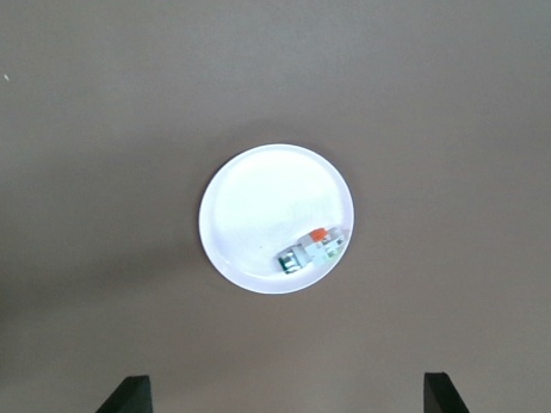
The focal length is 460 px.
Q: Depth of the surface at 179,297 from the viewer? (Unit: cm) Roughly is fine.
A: 58cm.
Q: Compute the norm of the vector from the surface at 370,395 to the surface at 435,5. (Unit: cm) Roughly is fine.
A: 53cm.
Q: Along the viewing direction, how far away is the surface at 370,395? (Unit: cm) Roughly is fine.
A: 65cm.
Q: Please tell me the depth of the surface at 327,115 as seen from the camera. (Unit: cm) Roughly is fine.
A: 55cm.
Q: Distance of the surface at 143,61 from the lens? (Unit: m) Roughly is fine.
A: 0.51m.
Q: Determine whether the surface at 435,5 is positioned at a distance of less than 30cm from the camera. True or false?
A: False.
